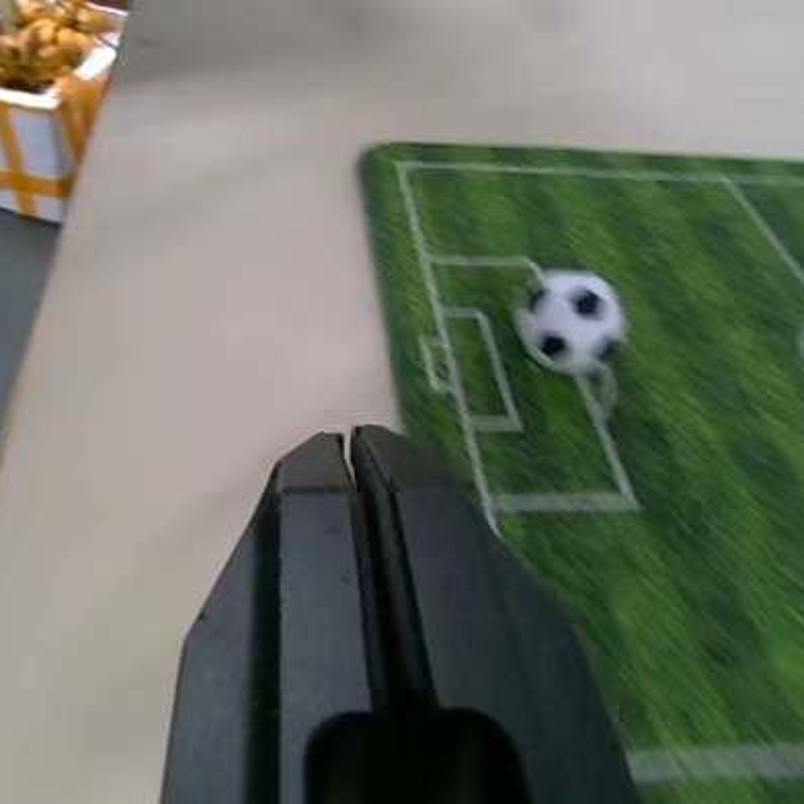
[request] What's the depth to the soccer ball at (573, 316)?
[reply] 180mm.
[request] The soccer ball at (573, 316): how wide?
[reply] 24mm.
